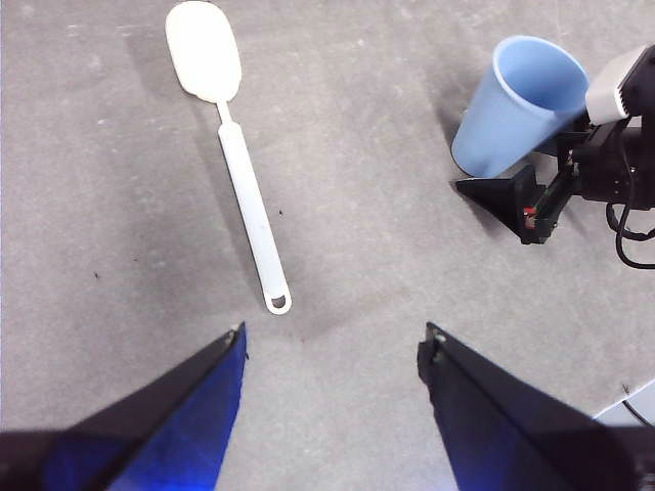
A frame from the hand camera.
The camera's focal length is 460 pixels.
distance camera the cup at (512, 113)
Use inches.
approx. 14 in
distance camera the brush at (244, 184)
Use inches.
approx. 15 in
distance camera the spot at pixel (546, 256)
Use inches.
approx. 17 in
